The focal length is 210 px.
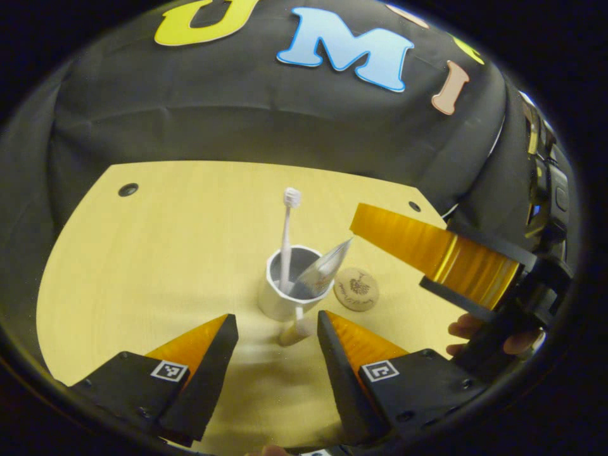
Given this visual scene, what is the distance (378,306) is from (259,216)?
1.070ft

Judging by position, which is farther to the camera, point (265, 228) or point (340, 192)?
point (340, 192)

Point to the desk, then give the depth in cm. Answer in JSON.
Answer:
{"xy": [166, 253], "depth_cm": 29.4}

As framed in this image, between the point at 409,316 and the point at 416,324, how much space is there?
0.031m

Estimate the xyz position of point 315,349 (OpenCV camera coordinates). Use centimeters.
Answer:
(2.5, 21.1, 26.1)

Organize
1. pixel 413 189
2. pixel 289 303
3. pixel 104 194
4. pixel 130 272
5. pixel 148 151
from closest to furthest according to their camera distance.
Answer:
pixel 289 303
pixel 130 272
pixel 104 194
pixel 148 151
pixel 413 189

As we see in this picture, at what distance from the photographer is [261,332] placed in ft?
0.847

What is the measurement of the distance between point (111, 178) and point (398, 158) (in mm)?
977

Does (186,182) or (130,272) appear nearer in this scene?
(130,272)

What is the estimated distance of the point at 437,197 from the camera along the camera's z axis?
2.911ft

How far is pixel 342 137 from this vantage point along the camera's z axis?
0.587 meters

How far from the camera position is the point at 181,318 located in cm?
22.8

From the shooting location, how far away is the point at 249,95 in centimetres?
42.8

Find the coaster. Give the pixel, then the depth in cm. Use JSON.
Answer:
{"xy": [356, 289], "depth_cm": 36.4}

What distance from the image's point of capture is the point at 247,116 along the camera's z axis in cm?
47.6

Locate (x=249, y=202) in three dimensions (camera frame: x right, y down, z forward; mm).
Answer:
(-124, -68, 453)

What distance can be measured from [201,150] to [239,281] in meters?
0.470

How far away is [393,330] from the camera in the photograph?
31.9cm

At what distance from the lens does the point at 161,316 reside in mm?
216
